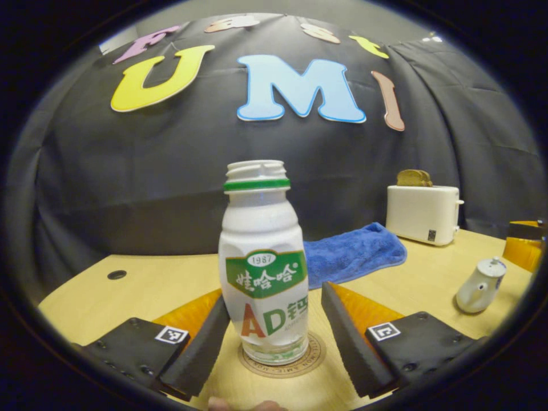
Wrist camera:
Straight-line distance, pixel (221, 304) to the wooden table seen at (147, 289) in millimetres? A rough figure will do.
294
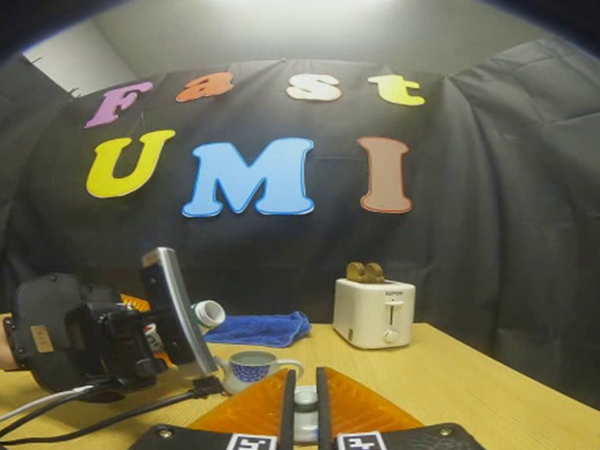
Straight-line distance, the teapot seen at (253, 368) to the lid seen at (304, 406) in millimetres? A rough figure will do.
224
